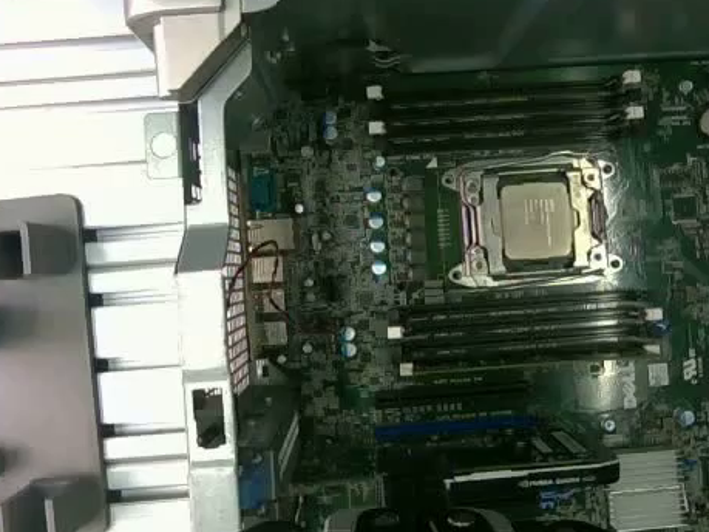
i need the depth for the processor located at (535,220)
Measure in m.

0.348

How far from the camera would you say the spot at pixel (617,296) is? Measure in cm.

35.4

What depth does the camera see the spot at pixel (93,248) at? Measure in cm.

37.8

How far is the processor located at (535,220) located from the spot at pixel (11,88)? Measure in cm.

32.9

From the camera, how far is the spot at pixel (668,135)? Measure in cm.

35.5

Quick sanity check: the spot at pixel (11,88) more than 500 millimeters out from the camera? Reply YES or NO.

NO

